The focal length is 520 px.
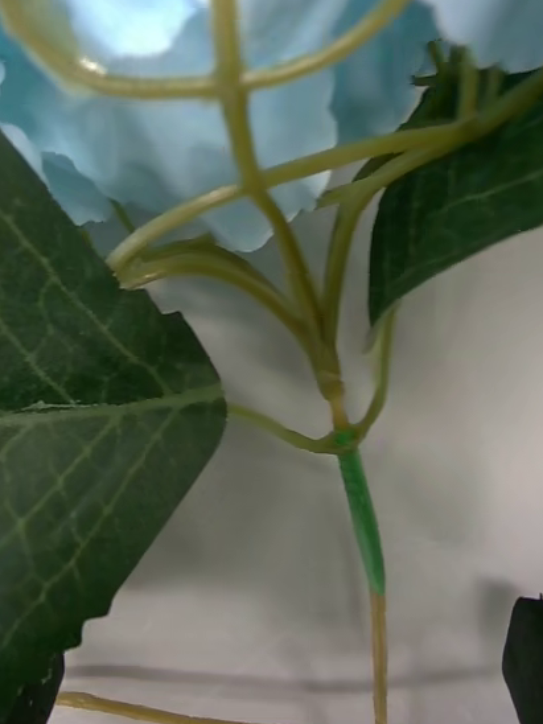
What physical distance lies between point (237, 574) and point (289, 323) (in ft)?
0.195

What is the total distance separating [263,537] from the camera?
11.7 centimetres

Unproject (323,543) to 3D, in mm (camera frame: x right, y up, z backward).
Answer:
(12, -41, -117)

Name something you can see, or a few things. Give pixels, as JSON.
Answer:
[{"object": "pale petals", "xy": [286, 123]}]

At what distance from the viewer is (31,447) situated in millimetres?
62

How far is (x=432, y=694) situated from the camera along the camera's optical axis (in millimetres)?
123

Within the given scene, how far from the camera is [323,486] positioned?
114 millimetres

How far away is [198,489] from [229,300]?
0.042 meters

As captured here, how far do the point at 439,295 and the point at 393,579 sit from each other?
0.065 metres

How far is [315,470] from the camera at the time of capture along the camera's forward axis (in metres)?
0.113

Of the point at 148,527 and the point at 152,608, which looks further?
the point at 152,608

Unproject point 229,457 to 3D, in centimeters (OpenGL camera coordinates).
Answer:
(-0.9, -2.1, -11.4)

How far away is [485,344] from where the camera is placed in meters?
0.107

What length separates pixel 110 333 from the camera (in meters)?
0.063

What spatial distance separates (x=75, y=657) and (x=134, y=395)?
0.094 m

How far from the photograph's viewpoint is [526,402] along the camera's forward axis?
0.109 m

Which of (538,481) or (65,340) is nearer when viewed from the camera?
(65,340)
